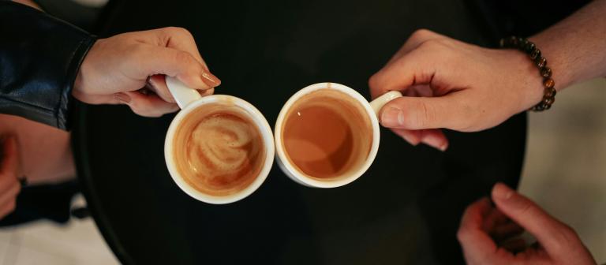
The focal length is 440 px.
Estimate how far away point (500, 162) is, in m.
0.417
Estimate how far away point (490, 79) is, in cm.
36.8
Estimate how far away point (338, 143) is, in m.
0.391
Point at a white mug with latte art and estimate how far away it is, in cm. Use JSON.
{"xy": [216, 146], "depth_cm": 36.7}
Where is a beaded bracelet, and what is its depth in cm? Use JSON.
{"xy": [539, 64], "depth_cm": 37.7}
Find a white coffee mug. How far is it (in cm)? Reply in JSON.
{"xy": [199, 102], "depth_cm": 31.3}
